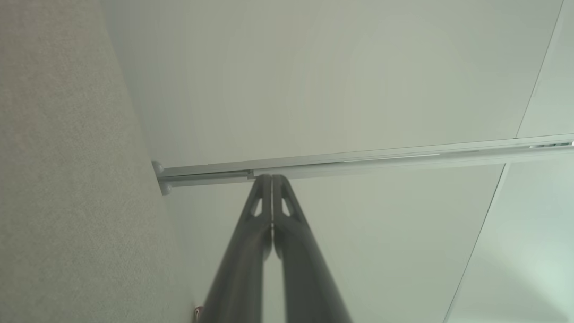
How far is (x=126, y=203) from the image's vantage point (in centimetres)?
27.5

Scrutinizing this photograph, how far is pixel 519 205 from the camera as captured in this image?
2.906 ft

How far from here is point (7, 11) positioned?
15.0cm

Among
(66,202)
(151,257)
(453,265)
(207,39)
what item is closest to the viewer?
(66,202)

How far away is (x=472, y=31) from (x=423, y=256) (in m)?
0.743

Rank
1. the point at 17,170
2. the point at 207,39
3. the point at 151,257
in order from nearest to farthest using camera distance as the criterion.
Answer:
the point at 17,170 → the point at 151,257 → the point at 207,39

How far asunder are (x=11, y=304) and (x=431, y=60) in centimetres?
80.2

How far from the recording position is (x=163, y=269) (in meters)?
0.348

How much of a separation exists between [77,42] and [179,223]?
2.054ft

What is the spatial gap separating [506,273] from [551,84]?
29.76 inches

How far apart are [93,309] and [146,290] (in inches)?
3.74

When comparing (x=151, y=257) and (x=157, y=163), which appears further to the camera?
(x=157, y=163)

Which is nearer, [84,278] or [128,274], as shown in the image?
[84,278]

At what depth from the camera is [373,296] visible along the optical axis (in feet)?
3.361

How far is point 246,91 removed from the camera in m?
0.613

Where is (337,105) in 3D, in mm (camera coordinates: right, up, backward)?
(128, 142, -666)

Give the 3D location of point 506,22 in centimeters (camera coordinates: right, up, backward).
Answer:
(53.2, 33.8, -62.5)

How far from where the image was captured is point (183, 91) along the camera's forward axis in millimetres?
588

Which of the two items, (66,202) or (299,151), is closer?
(66,202)

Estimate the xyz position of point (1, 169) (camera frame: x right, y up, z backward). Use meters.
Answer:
(-0.171, -0.005, -0.140)

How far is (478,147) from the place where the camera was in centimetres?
77.5

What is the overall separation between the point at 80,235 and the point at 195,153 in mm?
475

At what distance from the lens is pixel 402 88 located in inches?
26.35
